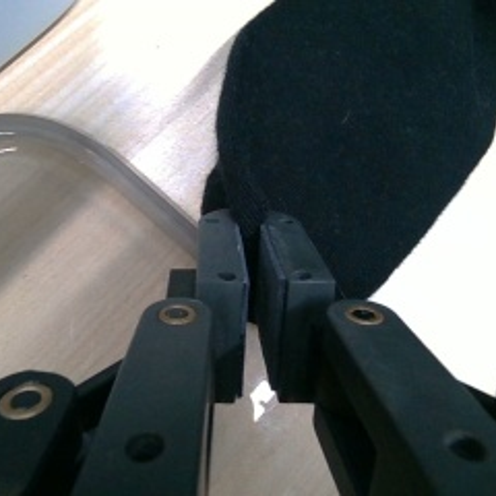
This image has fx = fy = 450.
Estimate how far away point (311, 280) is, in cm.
7.9
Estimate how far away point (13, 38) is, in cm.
11.8
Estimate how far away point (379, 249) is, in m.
0.125
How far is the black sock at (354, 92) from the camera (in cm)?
14.3
